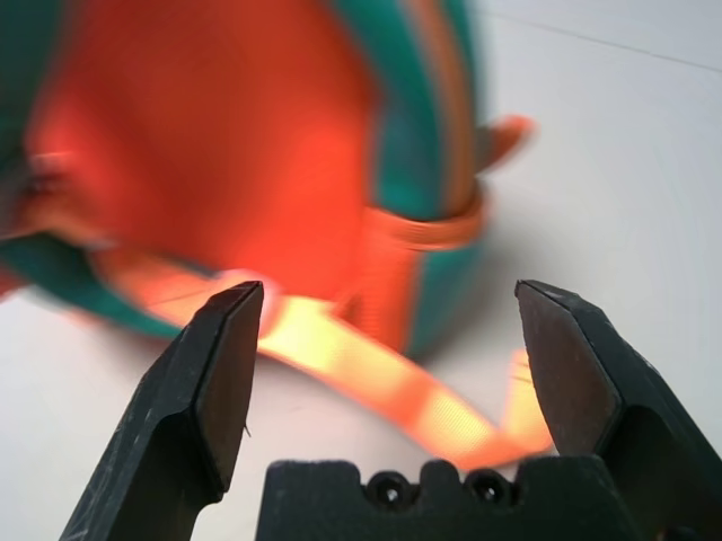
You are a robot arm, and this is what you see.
direct distance the point at (548, 99)–the orange strap located at (361, 378) ... 0.324 m.
direct distance the point at (588, 267)–the point at (122, 520) ... 0.294 m.
direct distance the point at (551, 302)–the point at (385, 391) ... 0.115 m.
direct distance the point at (582, 232)–the point at (650, 41) ... 0.272 m.
the point at (548, 99)-the orange strap located at (361, 378) closer to camera ... The orange strap located at (361, 378).
